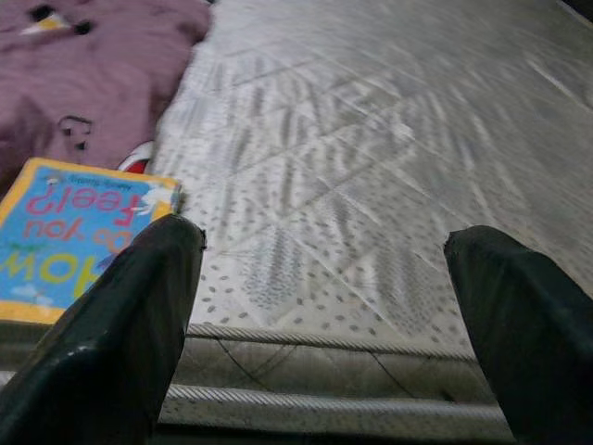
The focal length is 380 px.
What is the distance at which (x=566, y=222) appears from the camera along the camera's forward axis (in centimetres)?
52.4

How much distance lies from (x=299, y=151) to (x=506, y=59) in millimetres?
669

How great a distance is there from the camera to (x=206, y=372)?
361 millimetres

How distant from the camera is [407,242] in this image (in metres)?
0.459

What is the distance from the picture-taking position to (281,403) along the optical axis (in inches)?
14.99

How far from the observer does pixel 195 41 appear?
74.5 centimetres

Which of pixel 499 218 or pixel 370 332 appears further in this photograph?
pixel 499 218

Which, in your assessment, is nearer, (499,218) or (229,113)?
(499,218)

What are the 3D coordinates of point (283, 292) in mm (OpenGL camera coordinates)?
(-14, -75, -393)

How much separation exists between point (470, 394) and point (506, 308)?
1.196 ft

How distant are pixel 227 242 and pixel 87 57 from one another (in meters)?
0.434

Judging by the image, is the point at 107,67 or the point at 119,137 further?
the point at 107,67

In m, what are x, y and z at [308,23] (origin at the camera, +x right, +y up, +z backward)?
(0.027, 0.462, -0.891)

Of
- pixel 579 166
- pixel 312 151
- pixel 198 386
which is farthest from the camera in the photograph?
pixel 579 166

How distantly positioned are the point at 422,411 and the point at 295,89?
0.532 metres

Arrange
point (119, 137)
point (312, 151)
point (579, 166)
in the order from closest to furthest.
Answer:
point (119, 137), point (312, 151), point (579, 166)

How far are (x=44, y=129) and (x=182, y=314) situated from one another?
0.464 meters

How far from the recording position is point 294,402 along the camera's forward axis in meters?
0.379

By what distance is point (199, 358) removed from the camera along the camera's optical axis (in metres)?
0.355

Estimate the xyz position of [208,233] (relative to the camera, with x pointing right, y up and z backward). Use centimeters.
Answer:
(-10.0, -1.5, -43.3)

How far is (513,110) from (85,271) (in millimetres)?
771

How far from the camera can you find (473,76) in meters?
0.815

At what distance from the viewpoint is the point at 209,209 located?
1.499ft
